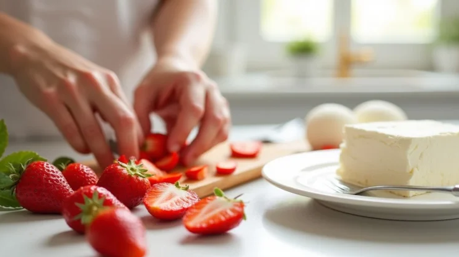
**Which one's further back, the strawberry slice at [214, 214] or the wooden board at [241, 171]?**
the wooden board

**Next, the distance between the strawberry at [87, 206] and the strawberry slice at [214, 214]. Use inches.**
3.1 inches

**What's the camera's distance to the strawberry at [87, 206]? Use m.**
0.546 metres

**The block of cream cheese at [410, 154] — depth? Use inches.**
25.8 inches

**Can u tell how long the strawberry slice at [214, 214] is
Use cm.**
3.8 centimetres

